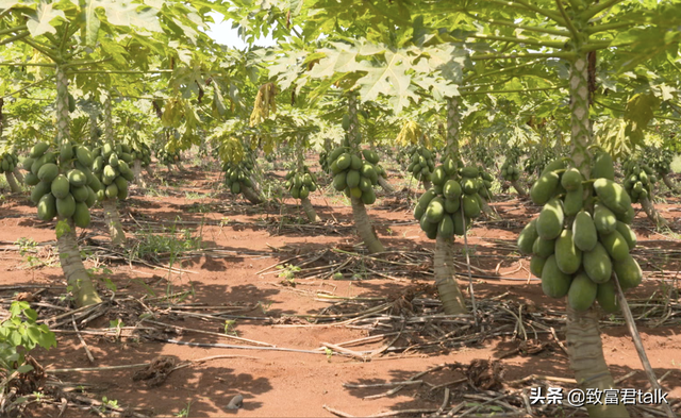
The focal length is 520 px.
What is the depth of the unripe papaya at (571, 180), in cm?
271.9
